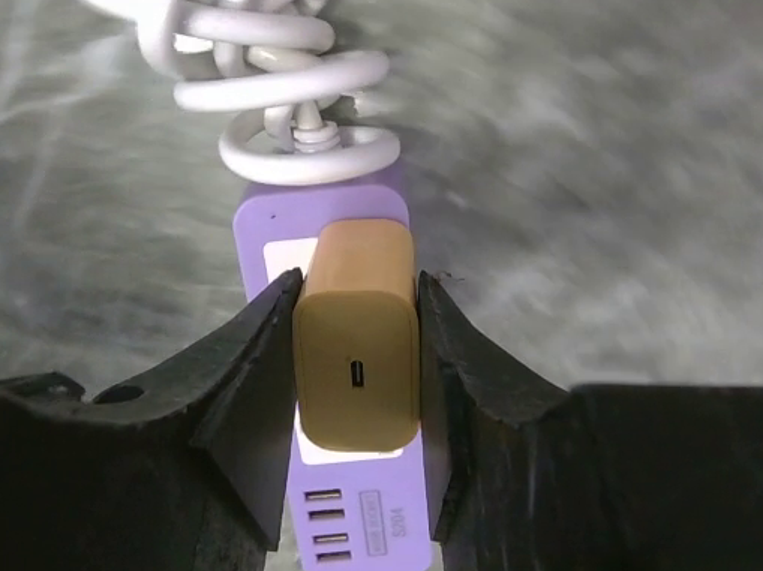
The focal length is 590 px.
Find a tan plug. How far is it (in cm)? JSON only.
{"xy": [357, 319], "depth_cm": 12.6}
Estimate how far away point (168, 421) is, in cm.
4.1
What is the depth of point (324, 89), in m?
0.152
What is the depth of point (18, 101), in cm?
19.8
